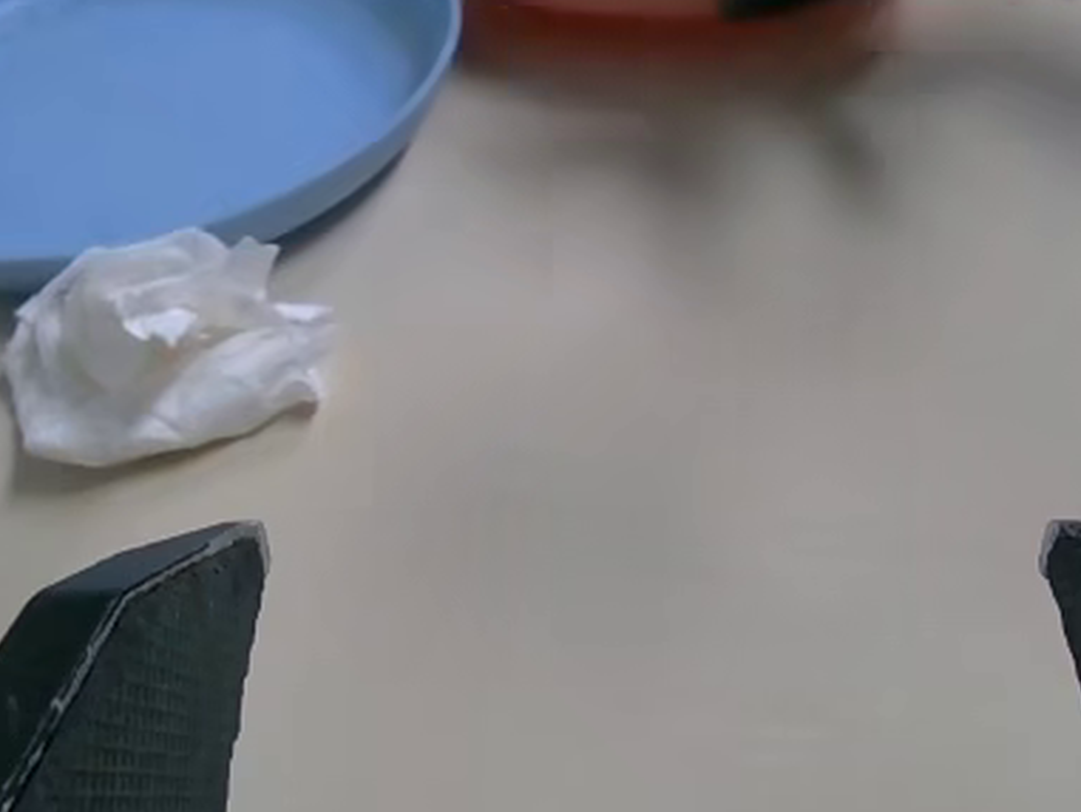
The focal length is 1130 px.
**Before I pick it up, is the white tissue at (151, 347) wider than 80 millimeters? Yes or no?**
no

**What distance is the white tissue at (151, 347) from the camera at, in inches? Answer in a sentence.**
The camera is separated from the white tissue at (151, 347) by 9.5 inches.

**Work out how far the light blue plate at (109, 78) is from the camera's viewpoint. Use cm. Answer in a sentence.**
The depth of the light blue plate at (109, 78) is 35.5 centimeters.

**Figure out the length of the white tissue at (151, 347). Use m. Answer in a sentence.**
Physically, the white tissue at (151, 347) is about 0.075 meters in length.

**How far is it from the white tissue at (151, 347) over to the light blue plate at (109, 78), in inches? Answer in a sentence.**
The distance from the white tissue at (151, 347) to the light blue plate at (109, 78) is 6.3 inches.

